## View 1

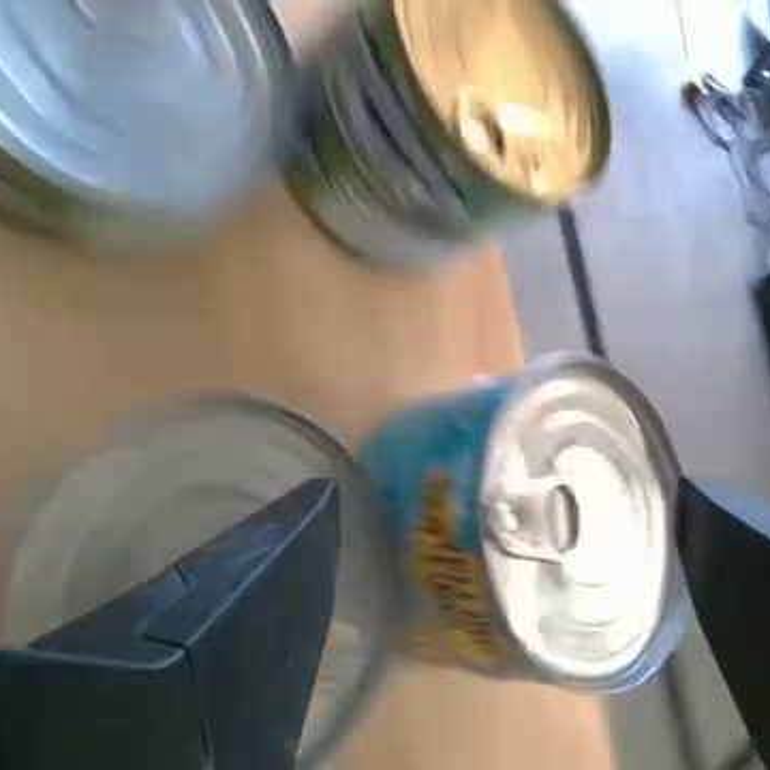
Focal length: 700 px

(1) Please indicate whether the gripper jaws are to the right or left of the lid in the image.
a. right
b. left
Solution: b. left
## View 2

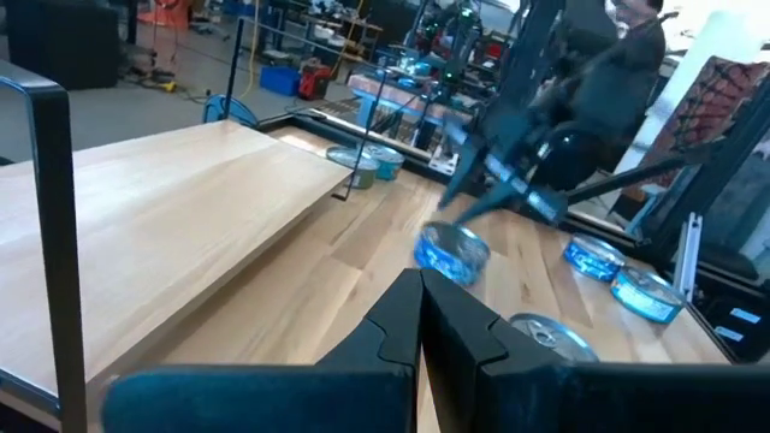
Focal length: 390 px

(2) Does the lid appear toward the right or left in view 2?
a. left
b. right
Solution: b. right
